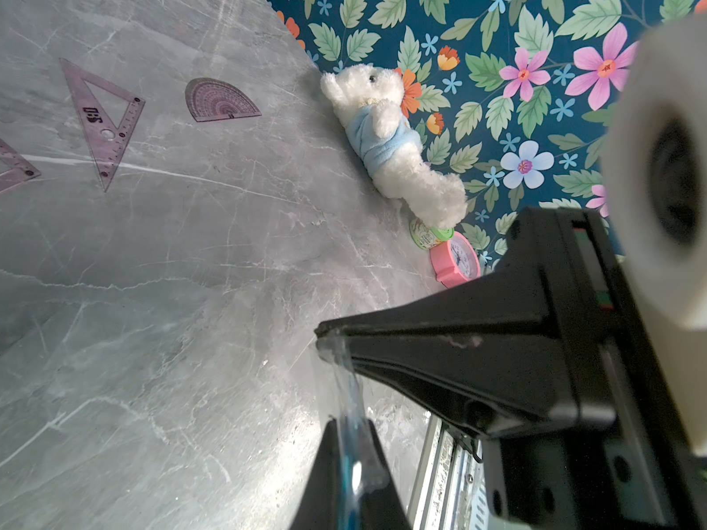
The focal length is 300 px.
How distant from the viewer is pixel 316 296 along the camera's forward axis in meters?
0.365

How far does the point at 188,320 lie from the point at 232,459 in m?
0.117

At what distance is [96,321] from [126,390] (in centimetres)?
5.4

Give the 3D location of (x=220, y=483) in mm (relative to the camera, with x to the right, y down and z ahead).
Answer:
(-107, 165, 237)

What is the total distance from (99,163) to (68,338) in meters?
0.149

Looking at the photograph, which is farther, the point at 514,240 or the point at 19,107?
the point at 19,107

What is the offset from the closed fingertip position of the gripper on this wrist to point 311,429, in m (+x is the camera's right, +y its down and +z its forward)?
(-0.043, 0.105, 0.205)

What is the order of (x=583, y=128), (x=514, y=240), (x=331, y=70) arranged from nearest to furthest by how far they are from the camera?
(x=514, y=240)
(x=583, y=128)
(x=331, y=70)

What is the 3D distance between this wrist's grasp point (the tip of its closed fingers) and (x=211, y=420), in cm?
20.9

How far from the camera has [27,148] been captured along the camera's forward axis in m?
0.241

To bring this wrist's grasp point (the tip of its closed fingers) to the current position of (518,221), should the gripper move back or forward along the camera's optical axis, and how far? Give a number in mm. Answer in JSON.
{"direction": "forward", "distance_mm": 18}

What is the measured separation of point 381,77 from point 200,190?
1.069 feet

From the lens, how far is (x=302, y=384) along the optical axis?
311mm

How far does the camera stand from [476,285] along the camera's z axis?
0.100 metres

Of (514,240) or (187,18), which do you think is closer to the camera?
(514,240)

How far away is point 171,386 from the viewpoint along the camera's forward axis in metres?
0.241

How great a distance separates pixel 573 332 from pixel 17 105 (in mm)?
405

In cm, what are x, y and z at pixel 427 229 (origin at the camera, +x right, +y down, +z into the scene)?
(13.2, -5.8, 52.8)

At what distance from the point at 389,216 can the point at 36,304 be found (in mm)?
446

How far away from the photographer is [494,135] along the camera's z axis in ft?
1.859

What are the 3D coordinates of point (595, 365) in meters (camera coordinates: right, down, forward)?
(0.067, 0.026, 0.081)

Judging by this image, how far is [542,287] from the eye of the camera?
0.308ft

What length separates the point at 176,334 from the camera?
257mm

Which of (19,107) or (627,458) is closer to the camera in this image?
(627,458)

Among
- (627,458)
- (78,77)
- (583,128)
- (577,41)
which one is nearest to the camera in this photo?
(627,458)

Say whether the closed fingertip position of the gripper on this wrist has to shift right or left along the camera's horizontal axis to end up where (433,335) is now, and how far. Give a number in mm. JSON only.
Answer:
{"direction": "right", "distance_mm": 25}

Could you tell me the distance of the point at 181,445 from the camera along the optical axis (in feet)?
0.758
